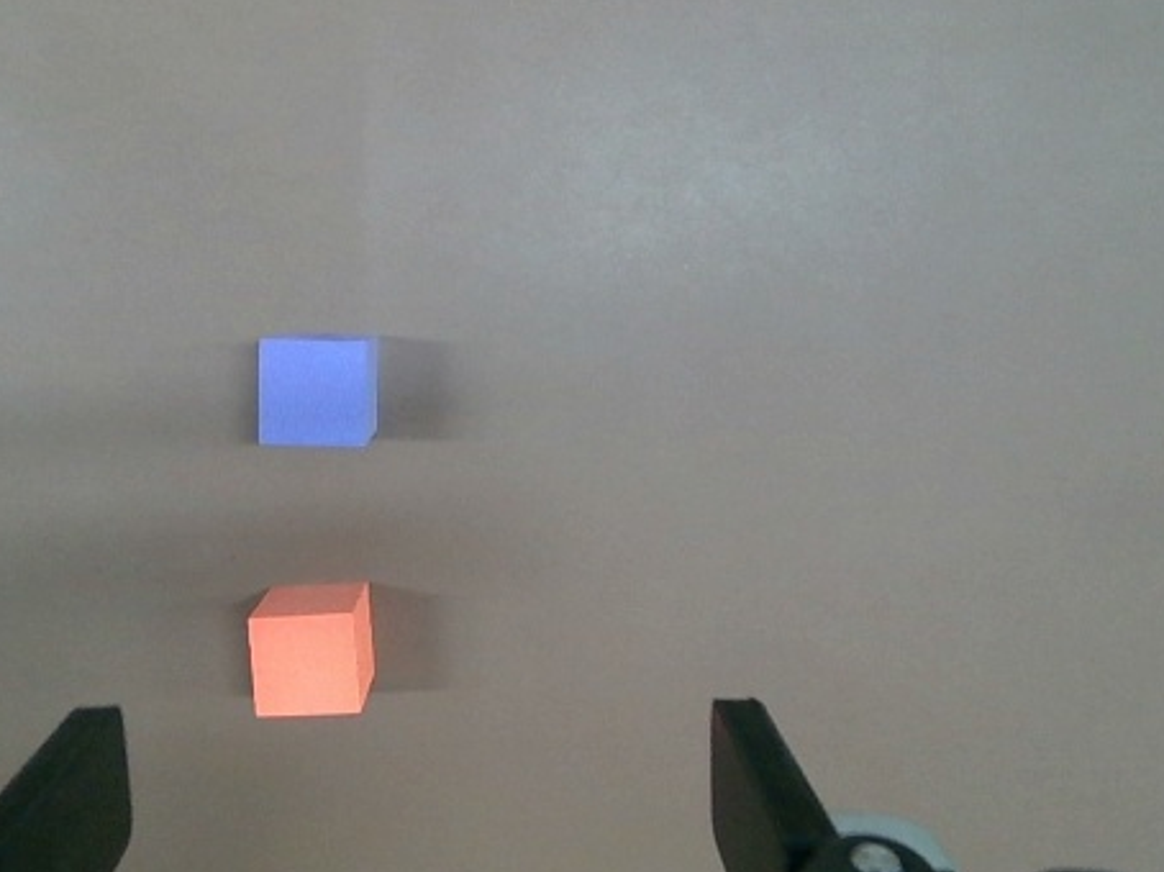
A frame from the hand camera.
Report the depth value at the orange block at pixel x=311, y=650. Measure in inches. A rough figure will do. The depth is 23 in.
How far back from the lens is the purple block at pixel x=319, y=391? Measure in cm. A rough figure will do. It's 55 cm away.
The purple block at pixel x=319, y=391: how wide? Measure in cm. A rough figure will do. About 7 cm across.
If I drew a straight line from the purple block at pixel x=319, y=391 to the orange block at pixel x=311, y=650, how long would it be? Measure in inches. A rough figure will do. Close to 6 in.
